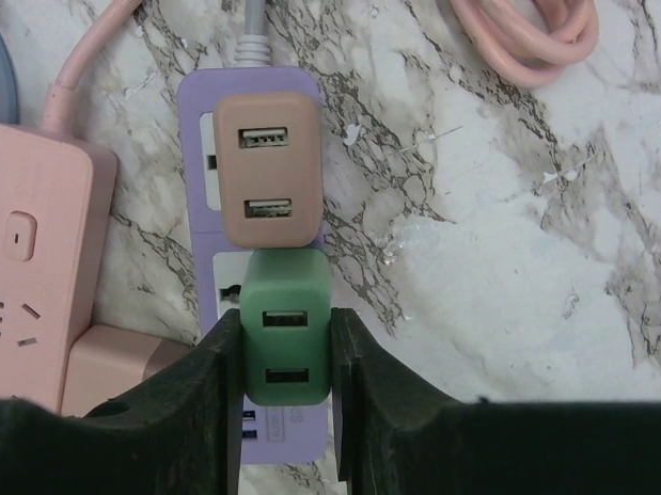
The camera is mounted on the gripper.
If the camera pans left, will the pink power strip at column 41, row 175 drift toward the middle of the frame?
Answer: Yes
If this photo were converted to a disparity image with closer points shown lighter, which would be darker, the teal adapter or the purple power strip at column 285, row 429?
Answer: The purple power strip
Laying a cloth over one half of the frame, right or left, which half leaves the pink power strip at column 41, row 175 uncovered?
Answer: Right
Towing the teal adapter and the purple power strip at column 285, row 429 away from the lens together, is the purple power strip at column 285, row 429 the trailing one?
Answer: No
